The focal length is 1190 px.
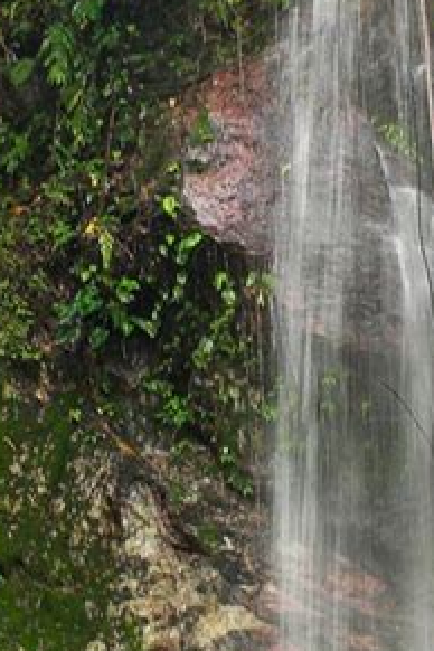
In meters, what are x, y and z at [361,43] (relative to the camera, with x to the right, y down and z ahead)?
(0.96, -1.90, 8.33)

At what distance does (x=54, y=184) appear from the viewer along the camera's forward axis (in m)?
8.31

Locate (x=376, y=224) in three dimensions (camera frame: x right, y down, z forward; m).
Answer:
(1.04, -0.65, 8.00)

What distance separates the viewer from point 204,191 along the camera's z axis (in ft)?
26.5

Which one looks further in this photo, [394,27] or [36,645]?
[394,27]

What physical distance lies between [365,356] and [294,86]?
198 cm

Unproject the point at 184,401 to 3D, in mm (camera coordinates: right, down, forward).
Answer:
(-215, 503, 7804)

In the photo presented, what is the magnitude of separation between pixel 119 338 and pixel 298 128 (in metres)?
1.88

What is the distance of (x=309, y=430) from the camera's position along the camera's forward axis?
770 centimetres

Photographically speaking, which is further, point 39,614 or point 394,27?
point 394,27

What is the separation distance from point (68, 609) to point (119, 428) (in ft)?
4.25

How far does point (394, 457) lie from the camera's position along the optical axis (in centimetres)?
769

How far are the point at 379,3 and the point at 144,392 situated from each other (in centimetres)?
310

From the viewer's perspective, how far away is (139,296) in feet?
26.3

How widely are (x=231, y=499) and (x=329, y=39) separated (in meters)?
3.25

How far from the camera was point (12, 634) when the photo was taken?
677 centimetres

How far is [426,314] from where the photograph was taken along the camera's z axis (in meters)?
7.85

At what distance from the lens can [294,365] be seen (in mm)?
7798

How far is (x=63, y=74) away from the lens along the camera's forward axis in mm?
8425

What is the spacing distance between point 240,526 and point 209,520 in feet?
0.66
